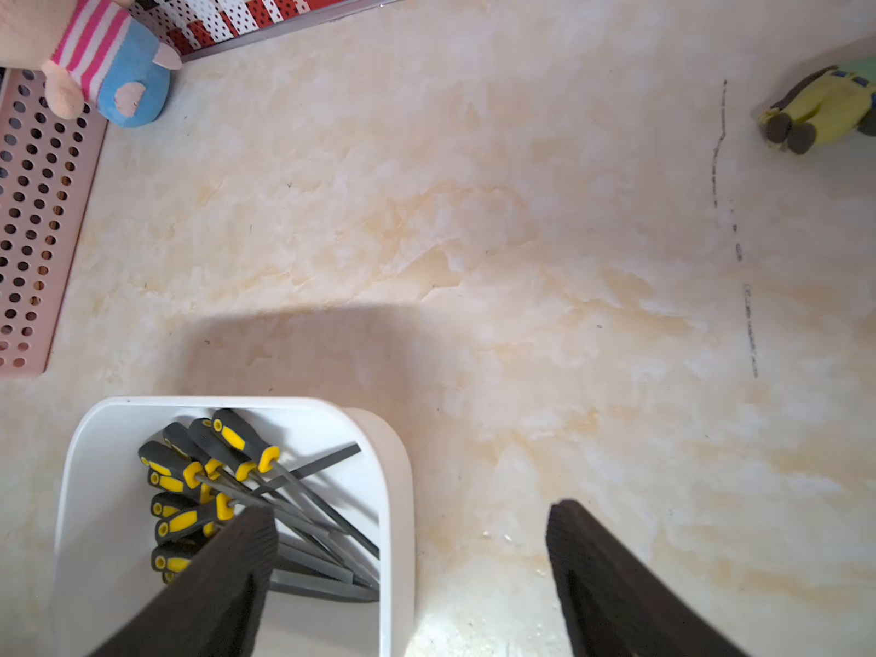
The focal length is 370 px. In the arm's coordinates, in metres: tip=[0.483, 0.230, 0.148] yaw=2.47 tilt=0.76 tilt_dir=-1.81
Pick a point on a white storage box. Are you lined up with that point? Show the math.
White storage box: at (105, 580)
Spot straight below the gripper: (492, 464)
Offset right in the picture ~ -0.254 m
Offset up in the picture ~ -0.078 m
Picture right, in the arm's axes = (cos(yaw), sin(yaw)) = (cos(2.47), sin(2.47)) = (-0.783, 0.622)
Picture up, in the arm's axes = (-sin(yaw), cos(yaw)) = (-0.622, -0.783)
Move = offset right * picture right + offset up * picture up = -0.254 * (-0.783, 0.622) + (-0.078) * (-0.622, -0.783) = (0.247, -0.097) m
Target = tip + move = (0.483, 0.230) + (0.247, -0.097) = (0.730, 0.133) m
Distance to move = sqrt(0.247**2 + (-0.097)**2) = 0.265 m
Lined up (within 0.02 m)? 0.265 >= 0.02, so no
